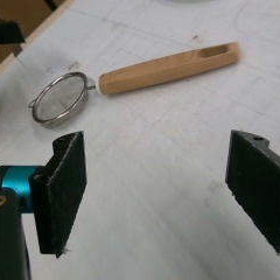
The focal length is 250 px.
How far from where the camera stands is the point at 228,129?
6.61 inches

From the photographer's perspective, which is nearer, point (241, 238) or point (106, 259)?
point (241, 238)

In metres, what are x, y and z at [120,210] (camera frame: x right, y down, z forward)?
(-0.013, 0.048, 0.172)

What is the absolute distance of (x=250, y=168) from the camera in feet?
0.291

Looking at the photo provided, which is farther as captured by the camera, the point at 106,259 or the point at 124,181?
the point at 124,181

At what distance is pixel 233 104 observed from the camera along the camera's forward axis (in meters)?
0.176

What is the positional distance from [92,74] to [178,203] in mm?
187

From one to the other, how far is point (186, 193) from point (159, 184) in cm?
2.0

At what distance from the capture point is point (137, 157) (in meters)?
0.190

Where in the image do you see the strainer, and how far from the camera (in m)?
(58, 98), 0.290 m

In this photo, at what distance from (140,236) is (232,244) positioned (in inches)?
2.11

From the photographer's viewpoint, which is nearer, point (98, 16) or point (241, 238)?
point (241, 238)

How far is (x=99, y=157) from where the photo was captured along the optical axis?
208mm

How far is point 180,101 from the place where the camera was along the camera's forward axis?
20.0cm

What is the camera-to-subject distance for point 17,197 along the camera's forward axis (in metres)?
0.068

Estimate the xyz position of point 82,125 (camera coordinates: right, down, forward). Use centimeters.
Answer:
(-5.6, -1.4, 24.2)

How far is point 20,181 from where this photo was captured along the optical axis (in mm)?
74

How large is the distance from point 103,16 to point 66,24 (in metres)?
0.085
